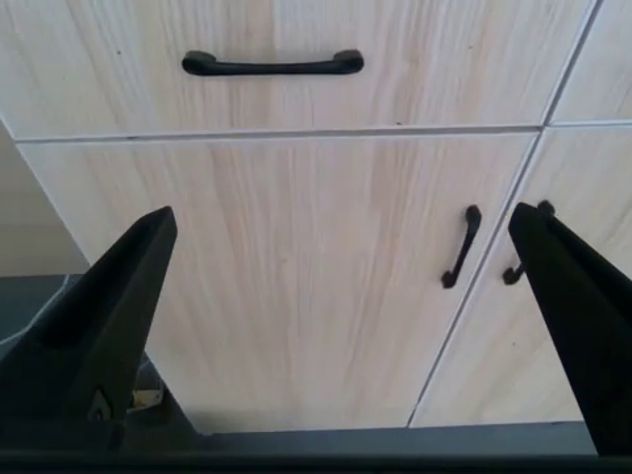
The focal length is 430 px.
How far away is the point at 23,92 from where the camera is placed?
33.2cm

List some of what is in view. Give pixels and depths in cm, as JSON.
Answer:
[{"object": "drawer handle", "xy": [273, 69], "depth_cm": 31.6}]

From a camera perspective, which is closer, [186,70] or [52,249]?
[186,70]

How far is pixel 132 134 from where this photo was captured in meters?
0.368

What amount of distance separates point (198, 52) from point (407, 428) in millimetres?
993

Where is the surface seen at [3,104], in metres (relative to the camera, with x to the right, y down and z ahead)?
(-0.245, -0.104, 0.338)

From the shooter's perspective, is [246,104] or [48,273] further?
[48,273]

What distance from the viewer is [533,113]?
15.42 inches

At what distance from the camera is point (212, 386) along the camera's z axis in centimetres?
80.1

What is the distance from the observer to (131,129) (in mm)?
364

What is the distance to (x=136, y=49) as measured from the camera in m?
0.313

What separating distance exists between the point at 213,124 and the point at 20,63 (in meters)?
0.143

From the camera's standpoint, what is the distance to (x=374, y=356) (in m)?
0.745

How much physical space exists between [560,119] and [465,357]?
0.492 m

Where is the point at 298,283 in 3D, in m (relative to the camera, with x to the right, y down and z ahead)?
(-0.023, 0.060, 0.557)

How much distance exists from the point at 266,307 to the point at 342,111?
12.67 inches

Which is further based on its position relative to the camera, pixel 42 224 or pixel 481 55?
pixel 42 224

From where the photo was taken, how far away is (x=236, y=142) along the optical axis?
15.00 inches
